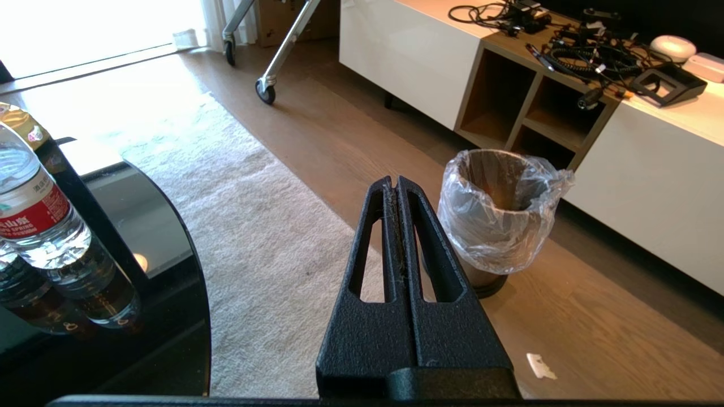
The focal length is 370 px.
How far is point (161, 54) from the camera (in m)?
1.68
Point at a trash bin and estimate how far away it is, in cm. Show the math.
Location: (498, 221)
Edge pixels: (440, 192), (544, 242)
Apparent size = sqrt((544 - 440)**2 + (242 - 192)**2) = 115 px
Actual size ~ 22.2 cm
Distance from the camera = focal length * actual size / apparent size = 370 * 22.2 / 115 = 71.4 cm
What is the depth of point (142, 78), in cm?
154.0
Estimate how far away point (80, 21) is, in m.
1.63
